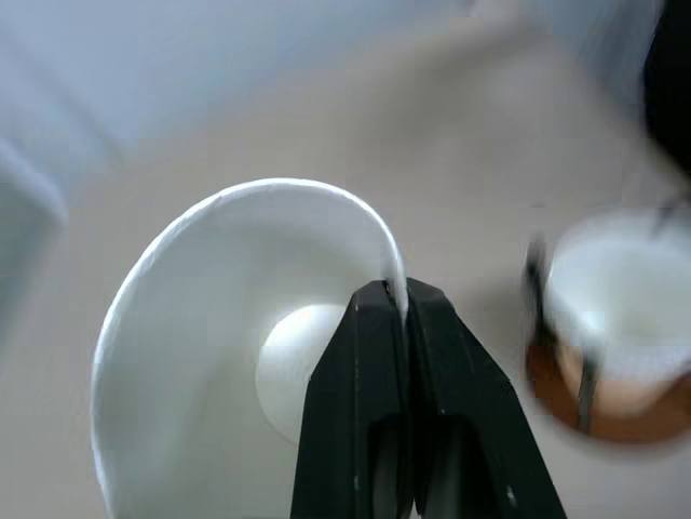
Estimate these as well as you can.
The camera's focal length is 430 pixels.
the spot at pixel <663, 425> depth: 9.4 in.
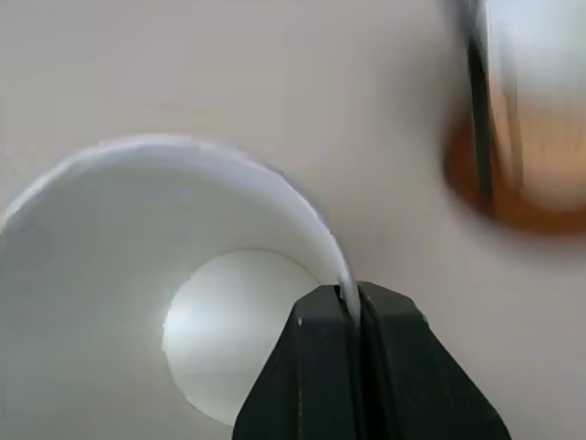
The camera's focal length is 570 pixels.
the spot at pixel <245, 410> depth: 2.5 in.
